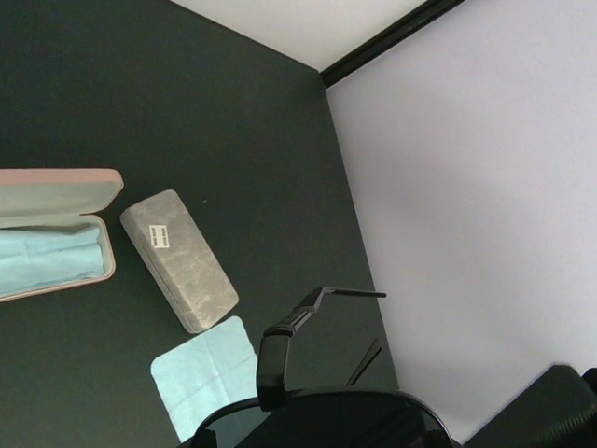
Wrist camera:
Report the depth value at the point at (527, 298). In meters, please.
0.663 meters
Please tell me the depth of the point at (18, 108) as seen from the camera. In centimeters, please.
42.2 centimeters
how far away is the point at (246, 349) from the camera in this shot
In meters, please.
0.532 meters
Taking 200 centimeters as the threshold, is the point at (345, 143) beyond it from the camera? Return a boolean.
False
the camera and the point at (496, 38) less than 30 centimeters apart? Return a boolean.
False
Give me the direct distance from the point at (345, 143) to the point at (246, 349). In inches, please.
21.4 inches
